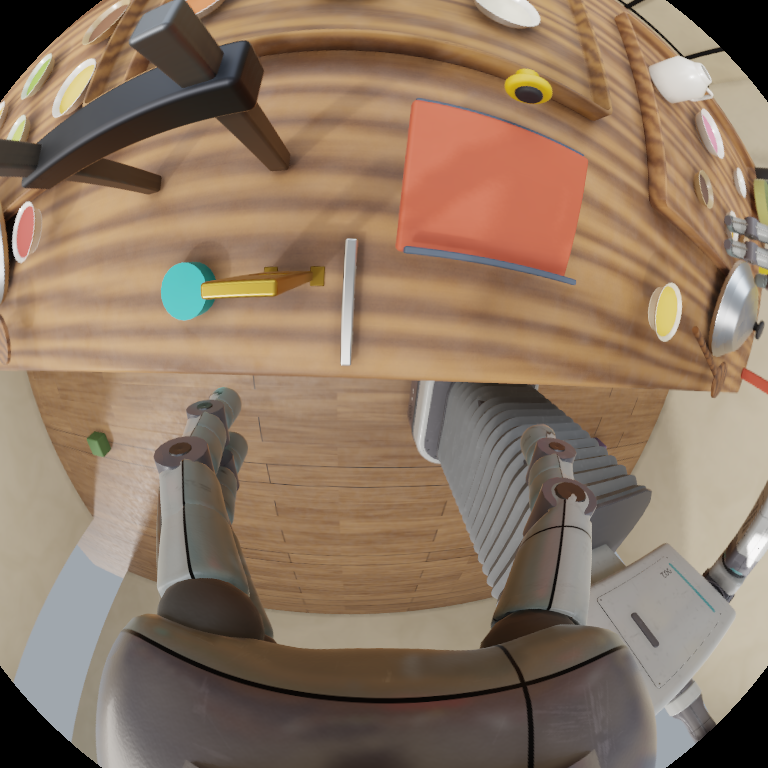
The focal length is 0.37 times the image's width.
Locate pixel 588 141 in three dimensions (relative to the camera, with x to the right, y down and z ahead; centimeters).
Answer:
(30.8, -36.5, 24.0)

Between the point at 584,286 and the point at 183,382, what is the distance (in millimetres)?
1479

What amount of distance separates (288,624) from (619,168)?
3483 millimetres

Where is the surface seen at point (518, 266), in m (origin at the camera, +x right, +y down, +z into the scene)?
(0.116, -0.102, 0.216)

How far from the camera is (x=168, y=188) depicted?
23.1 centimetres

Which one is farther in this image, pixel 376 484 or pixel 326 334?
pixel 376 484

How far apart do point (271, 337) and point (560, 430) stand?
2.210ft

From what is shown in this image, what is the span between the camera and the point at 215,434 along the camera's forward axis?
3.34 inches

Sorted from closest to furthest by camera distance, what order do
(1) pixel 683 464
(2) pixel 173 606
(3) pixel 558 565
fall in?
(2) pixel 173 606
(3) pixel 558 565
(1) pixel 683 464

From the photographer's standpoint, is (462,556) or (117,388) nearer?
(117,388)

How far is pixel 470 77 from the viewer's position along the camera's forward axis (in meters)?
0.206

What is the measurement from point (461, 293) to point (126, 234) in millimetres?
468

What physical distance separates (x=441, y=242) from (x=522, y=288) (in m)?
0.173

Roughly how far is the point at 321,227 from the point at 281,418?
3.595ft

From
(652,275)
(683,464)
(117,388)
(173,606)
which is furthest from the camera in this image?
(683,464)

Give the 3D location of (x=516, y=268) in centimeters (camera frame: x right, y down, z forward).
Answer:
(11.5, -10.0, 21.6)

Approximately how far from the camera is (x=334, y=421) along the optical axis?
4.203ft

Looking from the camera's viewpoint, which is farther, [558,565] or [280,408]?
[280,408]

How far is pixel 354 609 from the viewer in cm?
217.0

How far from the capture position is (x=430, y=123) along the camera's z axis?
6.30 inches

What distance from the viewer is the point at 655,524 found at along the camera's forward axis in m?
1.411

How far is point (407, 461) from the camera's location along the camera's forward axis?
4.646ft

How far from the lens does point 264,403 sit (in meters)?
1.212
